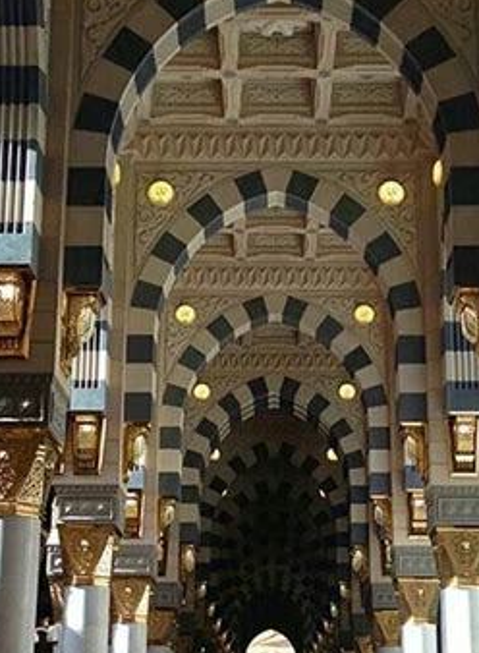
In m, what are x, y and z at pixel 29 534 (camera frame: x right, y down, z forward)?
(-1.40, 1.39, 8.48)

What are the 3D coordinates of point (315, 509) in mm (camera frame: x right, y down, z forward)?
(1601, 3826, 26568)

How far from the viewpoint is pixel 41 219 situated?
896cm

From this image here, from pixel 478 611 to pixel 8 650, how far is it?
5078 mm

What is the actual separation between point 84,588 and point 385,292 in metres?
4.34

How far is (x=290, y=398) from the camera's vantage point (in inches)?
822

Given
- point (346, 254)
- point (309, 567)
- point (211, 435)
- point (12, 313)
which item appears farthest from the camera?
point (309, 567)

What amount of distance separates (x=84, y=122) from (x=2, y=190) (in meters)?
1.14

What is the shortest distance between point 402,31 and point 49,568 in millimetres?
6550

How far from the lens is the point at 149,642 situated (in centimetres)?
1745

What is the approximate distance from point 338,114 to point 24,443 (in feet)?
20.8

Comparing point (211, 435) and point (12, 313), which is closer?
point (12, 313)

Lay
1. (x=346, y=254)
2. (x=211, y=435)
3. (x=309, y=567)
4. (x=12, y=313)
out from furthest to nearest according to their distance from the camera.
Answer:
(x=309, y=567)
(x=211, y=435)
(x=346, y=254)
(x=12, y=313)

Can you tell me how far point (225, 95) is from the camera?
13.2 m

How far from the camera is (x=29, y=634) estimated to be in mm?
8321

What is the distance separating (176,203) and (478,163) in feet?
16.2

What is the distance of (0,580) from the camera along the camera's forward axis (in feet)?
27.2

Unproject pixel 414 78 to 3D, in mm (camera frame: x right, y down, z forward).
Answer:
(1333, -1883, 9885)

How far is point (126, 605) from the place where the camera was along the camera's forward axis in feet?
47.9

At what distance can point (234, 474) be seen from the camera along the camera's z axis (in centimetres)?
2677

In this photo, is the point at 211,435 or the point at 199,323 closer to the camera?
the point at 199,323

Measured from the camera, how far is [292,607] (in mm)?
36263

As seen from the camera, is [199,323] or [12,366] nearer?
[12,366]
